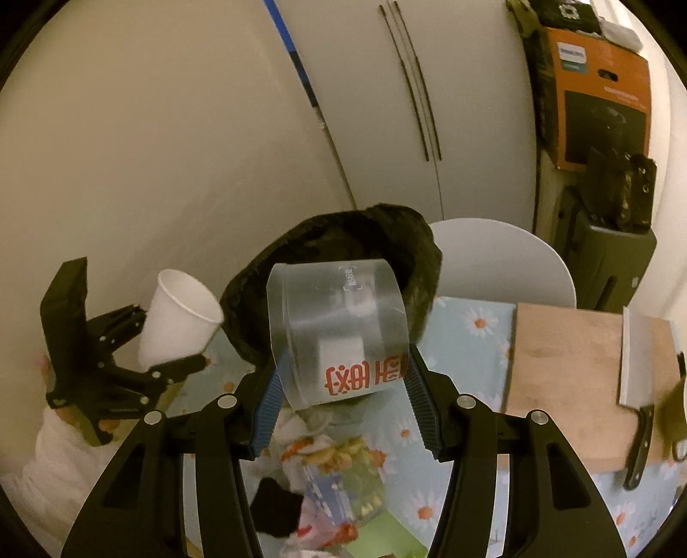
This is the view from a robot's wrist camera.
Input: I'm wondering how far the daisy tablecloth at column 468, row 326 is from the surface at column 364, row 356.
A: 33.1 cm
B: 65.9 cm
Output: A
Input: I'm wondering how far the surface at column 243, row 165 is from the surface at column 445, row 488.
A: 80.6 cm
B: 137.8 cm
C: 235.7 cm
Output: A
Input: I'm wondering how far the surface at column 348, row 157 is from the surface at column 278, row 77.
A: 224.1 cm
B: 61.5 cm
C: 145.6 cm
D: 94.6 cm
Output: B
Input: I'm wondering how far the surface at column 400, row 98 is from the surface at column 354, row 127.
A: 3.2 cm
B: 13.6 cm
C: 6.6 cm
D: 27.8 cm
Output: D
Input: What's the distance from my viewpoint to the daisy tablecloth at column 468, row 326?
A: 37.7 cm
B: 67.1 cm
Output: A
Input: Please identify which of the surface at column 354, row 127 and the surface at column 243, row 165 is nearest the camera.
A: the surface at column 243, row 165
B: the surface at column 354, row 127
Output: A
